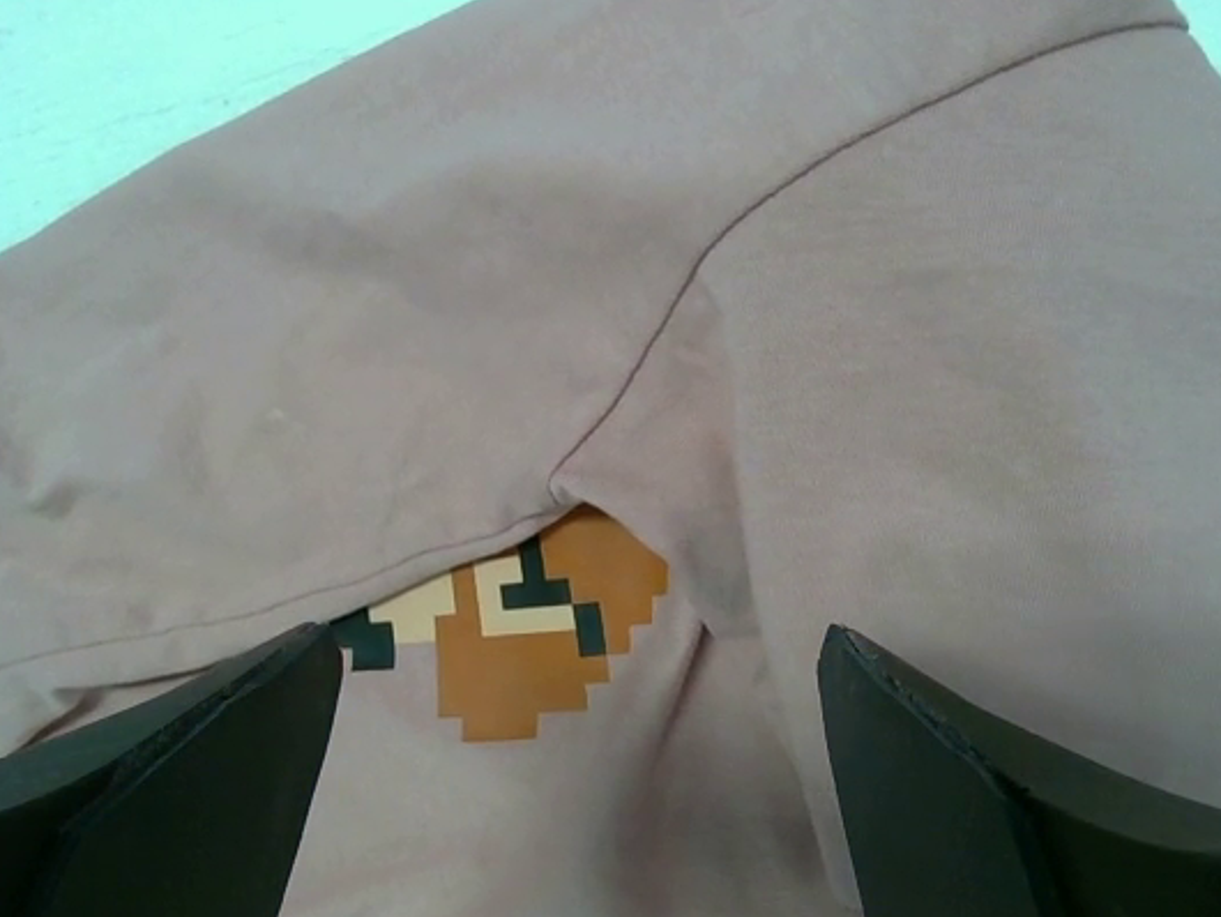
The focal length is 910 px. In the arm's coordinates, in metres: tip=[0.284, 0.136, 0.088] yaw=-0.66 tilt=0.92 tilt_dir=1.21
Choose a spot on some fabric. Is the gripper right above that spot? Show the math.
Fabric: at (915, 316)
Spot straight below the gripper: (691, 617)
Error right in the image: about 0.051 m
Error up in the image: about 0.060 m
Image right, in the arm's axes = (cos(yaw), sin(yaw)) = (cos(-0.66), sin(-0.66)) = (0.790, -0.613)
Image up, in the arm's axes = (-sin(yaw), cos(yaw)) = (0.613, 0.790)
Move = error right * image right + error up * image up = 0.051 * (0.790, -0.613) + 0.060 * (0.613, 0.790) = (0.077, 0.016) m
Goal = tip + move = (0.284, 0.136) + (0.077, 0.016) = (0.361, 0.152) m
Length of the move = sqrt(0.077^2 + 0.016^2) = 0.079 m
Lined up (within 0.02 m)? 0.079 >= 0.02, so no
